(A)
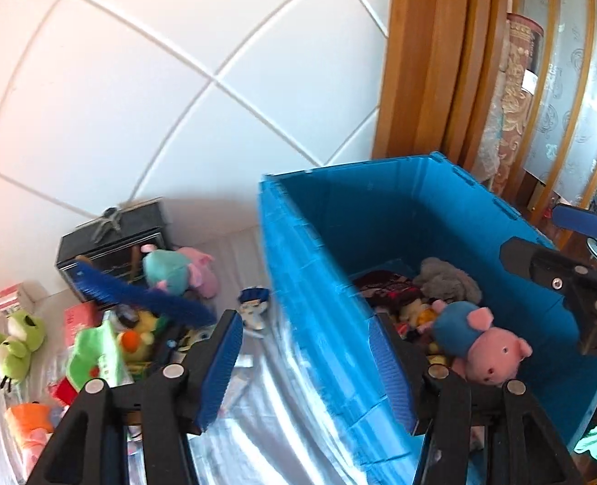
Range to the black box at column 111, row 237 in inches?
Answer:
Approx. 19.8 in.
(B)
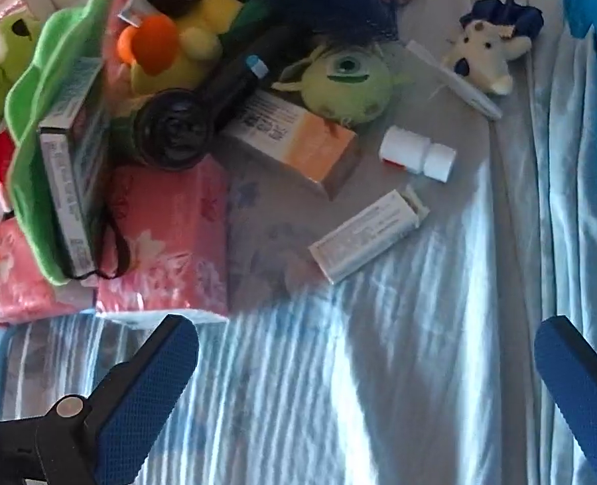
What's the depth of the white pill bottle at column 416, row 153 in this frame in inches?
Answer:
Approx. 10.3 in.
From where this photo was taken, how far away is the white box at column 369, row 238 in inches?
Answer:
Approx. 10.2 in.
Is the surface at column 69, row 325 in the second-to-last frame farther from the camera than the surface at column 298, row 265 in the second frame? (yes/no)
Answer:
Yes.
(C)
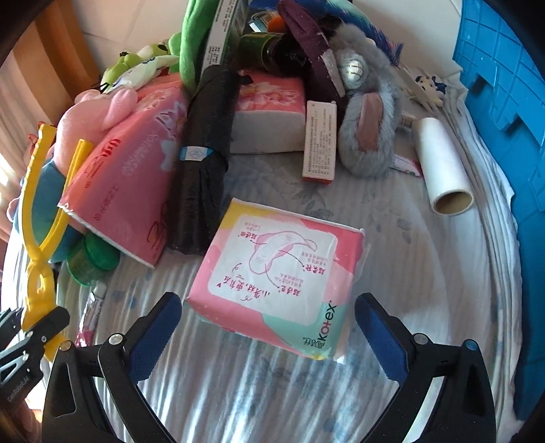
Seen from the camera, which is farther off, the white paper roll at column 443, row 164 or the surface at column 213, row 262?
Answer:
The white paper roll at column 443, row 164.
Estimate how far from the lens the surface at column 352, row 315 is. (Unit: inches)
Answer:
Approx. 4.8 in.
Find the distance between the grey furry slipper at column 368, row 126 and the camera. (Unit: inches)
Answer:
Approx. 5.3 in.
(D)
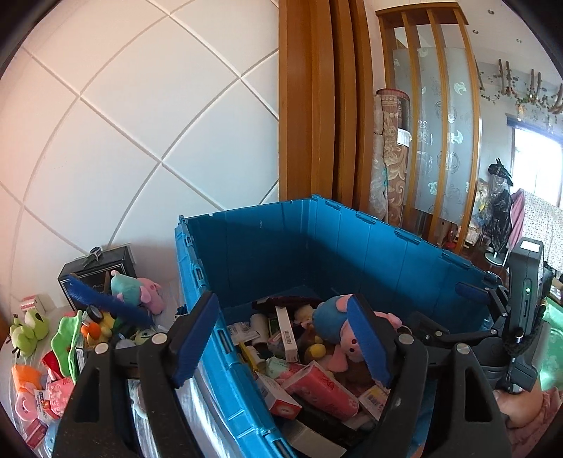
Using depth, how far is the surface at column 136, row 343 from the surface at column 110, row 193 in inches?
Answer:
Approx. 18.7 in.
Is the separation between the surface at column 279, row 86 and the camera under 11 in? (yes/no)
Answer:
No.
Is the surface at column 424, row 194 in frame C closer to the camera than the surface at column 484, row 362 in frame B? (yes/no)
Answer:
Yes.
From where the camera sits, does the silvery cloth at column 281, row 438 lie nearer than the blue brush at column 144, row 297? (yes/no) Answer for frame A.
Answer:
Yes.
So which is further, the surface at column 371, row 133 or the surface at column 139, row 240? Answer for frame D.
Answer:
The surface at column 371, row 133.
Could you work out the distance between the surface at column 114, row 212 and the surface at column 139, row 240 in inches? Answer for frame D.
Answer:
Approx. 5.3 in.
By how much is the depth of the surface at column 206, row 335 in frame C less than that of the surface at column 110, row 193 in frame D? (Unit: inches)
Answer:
16.2 in.
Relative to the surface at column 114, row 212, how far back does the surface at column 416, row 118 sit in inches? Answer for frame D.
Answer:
Approx. 17.1 in.
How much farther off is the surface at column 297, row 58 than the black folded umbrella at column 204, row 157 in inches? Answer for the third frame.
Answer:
Approx. 0.9 in.
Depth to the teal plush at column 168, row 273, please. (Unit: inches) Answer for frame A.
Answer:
Approx. 19.9 in.
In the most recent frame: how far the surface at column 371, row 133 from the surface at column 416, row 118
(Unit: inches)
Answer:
Approx. 19.6 in.
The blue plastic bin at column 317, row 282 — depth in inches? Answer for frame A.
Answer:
Approx. 12.1 in.
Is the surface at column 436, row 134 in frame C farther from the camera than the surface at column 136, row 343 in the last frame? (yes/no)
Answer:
No.
